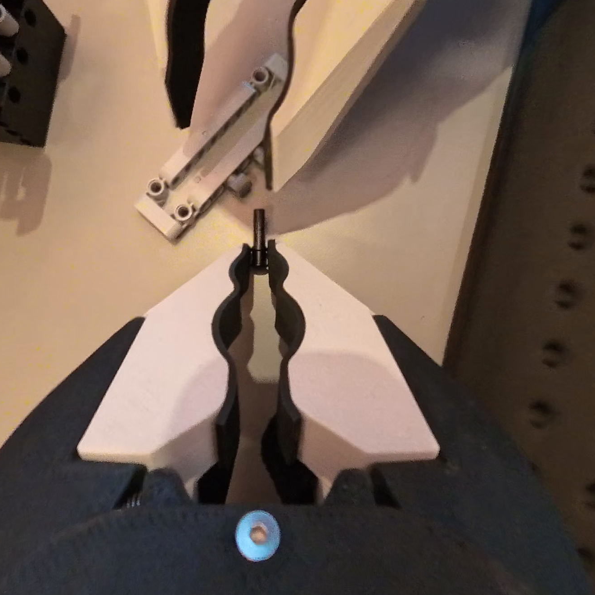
From where this photo was taken, how far away is the point at [466, 168]?
[A] 82mm
[B] 317mm
[C] 161mm
[C]
The point at [540, 62] — depth?
[A] 150mm
[B] 81mm
[C] 43mm
[D] 23mm
[A]
please estimate depth for the point at [11, 81]
[A] 219mm
[B] 125mm
[B]
Estimate how far from the lens the point at [447, 145] is.
[A] 685mm
[B] 261mm
[C] 422mm
[D] 161mm
[D]
